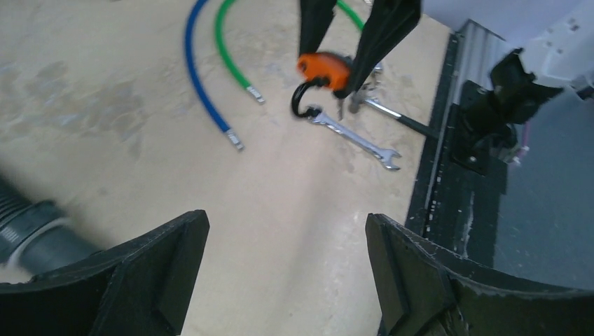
Query: Gripper needs to go left or right to reach the hose @ column 217, row 118? Tell me briefly.
Result: It's left for the hose @ column 217, row 118.
Query: Tell me how far into the scene the hose @ column 217, row 118 sits, measured from the camera. (Unit: centimeters) A rough figure will do. Tell me briefly.
Result: 42 cm from the camera.
